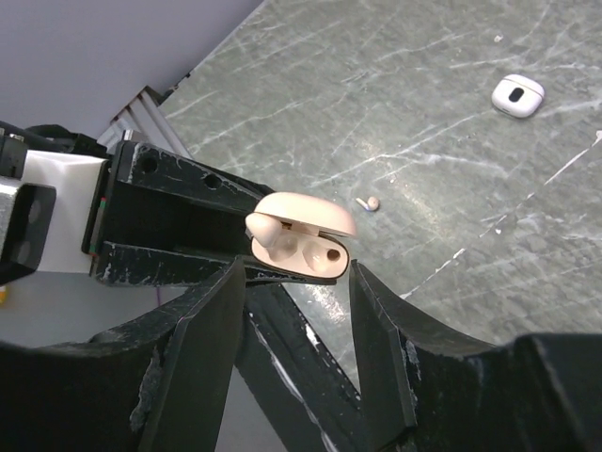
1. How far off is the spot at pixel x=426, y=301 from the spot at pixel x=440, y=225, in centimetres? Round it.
~10cm
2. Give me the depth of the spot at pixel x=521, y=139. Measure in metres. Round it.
~0.45m
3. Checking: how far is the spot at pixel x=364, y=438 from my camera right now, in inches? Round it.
~17in
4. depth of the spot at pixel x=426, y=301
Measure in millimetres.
~450mm
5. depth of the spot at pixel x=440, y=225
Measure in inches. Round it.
~18in
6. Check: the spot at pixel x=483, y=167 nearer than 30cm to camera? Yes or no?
no
